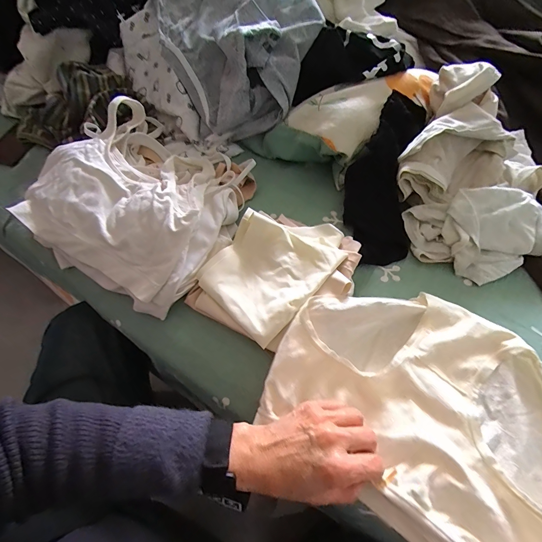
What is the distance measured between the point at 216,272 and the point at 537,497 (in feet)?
1.316

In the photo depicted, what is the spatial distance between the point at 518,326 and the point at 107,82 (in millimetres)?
740

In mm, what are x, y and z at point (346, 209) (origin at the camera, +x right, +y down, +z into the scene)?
(109, -88, 456)

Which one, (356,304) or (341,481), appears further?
(356,304)

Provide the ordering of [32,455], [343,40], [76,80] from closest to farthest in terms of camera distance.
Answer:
[32,455] < [343,40] < [76,80]

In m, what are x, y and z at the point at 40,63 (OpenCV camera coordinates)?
(-0.417, -0.376, 0.572)

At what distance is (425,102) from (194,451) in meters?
0.530

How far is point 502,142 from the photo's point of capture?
0.411m

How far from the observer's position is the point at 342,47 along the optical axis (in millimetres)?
479

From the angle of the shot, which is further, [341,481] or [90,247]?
[90,247]

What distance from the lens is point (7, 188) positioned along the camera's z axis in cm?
57.7

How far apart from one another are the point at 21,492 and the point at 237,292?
25.3 cm

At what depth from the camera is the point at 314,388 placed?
346mm

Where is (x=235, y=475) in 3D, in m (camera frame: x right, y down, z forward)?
(-0.030, 0.175, 0.271)

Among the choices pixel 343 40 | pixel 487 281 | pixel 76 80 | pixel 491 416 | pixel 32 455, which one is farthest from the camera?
pixel 76 80

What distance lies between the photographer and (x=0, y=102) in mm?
603

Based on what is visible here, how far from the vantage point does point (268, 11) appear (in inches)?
19.32

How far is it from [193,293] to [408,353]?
270 mm

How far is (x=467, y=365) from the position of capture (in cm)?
34.5

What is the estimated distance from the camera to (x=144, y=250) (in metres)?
0.392

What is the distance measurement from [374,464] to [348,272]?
19.8 cm

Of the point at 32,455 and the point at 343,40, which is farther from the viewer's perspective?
the point at 343,40

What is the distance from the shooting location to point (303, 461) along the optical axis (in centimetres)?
26.8
